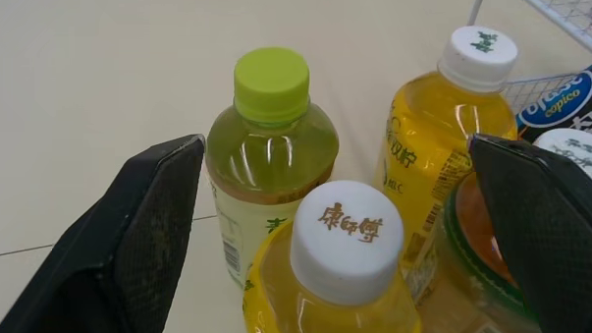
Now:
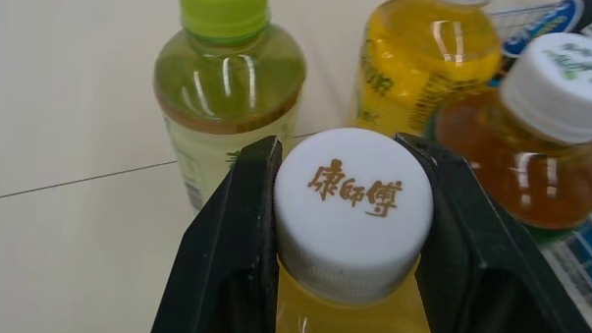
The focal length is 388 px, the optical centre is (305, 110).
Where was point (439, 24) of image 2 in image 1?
[458, 107]
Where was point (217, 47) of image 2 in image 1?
[263, 129]
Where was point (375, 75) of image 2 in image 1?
[400, 148]
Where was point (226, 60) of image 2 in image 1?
[270, 140]
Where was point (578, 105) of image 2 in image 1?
hidden
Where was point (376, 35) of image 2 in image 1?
[401, 114]
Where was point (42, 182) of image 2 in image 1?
hidden
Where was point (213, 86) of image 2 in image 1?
[258, 163]
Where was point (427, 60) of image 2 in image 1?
[448, 139]
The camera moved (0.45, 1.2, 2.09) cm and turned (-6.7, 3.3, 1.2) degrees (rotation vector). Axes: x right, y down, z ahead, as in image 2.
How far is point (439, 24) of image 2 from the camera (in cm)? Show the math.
In image 1: (458, 107)
Lens distortion: small
Without the rotation = (458, 107) rotated by (6.7, -3.3, -1.2) degrees = (433, 59)
Parallax in y = 59 - 24 = 35 px
Pixels from centre = 59 - 110 = -51 px
Depth = (focal length * move down - pixels from centre * move ahead) / parallax = (388 * 1.2 - (-51) * 2.09) / 35 = (465.6 - (-106.59)) / 35 = 572.19 / 35 = 16.3 cm
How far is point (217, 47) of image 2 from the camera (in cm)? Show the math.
In image 1: (263, 129)
Lens distortion: small
Without the rotation = (263, 129) rotated by (6.7, -3.3, -1.2) degrees = (240, 85)
Parallax in y = 85 - 47 = 38 px
Pixels from centre = 85 - 110 = -25 px
Depth = (focal length * move down - pixels from centre * move ahead) / parallax = (388 * 1.2 - (-25) * 2.09) / 38 = (465.6 - (-52.25)) / 38 = 517.85 / 38 = 13.6 cm
